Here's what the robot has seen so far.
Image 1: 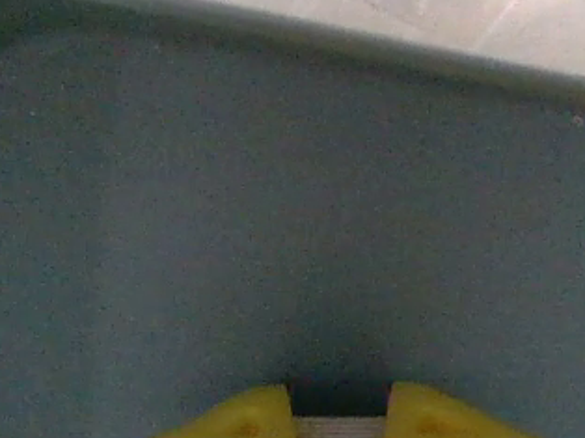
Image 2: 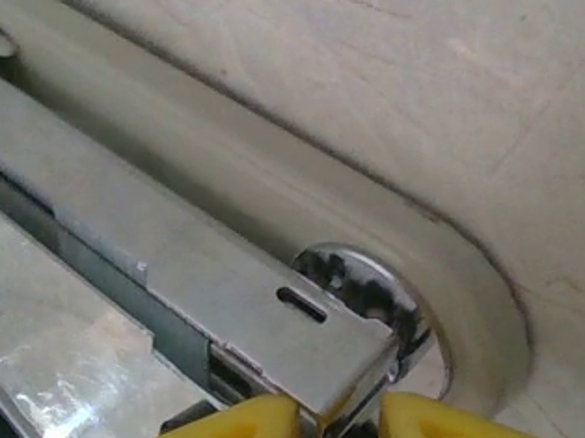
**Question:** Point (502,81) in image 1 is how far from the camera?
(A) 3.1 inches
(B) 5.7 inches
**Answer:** A

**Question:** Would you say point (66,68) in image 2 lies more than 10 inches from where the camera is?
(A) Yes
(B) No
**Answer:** B

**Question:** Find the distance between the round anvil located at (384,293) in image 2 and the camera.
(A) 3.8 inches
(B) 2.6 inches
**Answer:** A

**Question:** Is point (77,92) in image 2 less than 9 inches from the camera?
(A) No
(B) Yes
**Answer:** B

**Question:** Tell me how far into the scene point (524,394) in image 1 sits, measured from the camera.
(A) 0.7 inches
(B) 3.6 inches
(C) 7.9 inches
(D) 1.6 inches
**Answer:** B

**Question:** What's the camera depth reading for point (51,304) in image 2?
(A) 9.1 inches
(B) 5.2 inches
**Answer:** A

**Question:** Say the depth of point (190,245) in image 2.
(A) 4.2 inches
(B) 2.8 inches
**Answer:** A

